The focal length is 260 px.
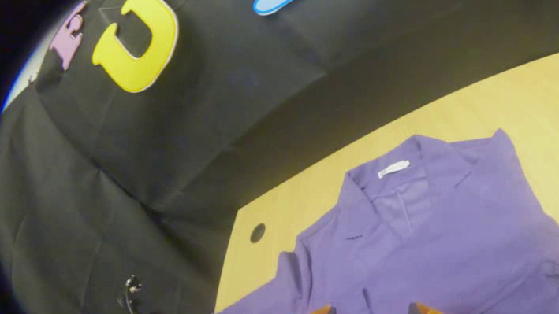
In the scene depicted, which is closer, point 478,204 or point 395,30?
point 478,204

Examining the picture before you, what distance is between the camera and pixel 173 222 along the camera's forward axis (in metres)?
0.960

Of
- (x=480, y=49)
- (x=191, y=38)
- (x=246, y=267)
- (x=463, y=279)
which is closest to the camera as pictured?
(x=463, y=279)

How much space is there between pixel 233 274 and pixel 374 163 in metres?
0.478

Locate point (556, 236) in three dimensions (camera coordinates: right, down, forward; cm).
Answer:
(25.2, 7.5, 11.5)

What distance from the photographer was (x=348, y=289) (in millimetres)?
290

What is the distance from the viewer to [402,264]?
25.2 centimetres

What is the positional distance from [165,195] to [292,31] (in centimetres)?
72.8

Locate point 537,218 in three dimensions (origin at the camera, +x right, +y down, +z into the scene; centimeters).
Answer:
(24.9, 5.9, 14.4)

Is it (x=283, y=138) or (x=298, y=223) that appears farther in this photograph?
(x=283, y=138)

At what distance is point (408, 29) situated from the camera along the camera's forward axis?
372 millimetres

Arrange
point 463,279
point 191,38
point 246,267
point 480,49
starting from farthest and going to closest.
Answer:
1. point 246,267
2. point 191,38
3. point 480,49
4. point 463,279

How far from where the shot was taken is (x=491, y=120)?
310 mm

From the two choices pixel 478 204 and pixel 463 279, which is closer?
pixel 463 279

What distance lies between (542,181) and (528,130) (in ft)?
0.388

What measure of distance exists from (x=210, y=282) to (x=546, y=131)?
1.351 metres

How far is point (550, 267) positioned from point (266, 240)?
0.558 meters

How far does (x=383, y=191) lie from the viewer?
379 millimetres

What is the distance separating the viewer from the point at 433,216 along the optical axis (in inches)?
10.46

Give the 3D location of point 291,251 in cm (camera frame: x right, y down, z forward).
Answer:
(1.5, 20.8, 46.8)

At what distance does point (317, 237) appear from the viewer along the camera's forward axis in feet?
1.400

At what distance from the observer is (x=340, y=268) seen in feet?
1.089

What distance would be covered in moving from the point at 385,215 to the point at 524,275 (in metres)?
0.230
